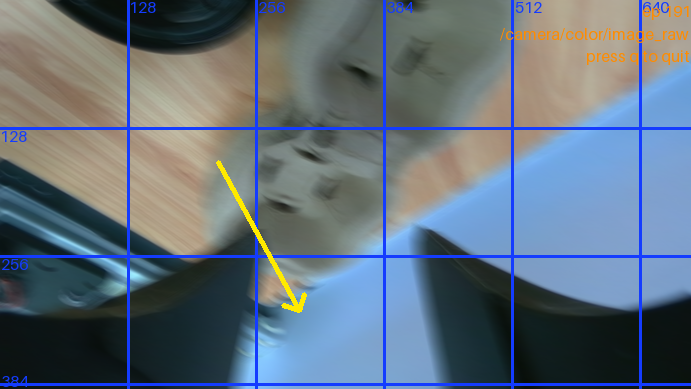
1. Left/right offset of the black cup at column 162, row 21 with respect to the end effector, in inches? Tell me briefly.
Estimate: 2.7 inches left.
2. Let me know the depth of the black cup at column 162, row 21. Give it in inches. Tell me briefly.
Approximately 5.3 inches.
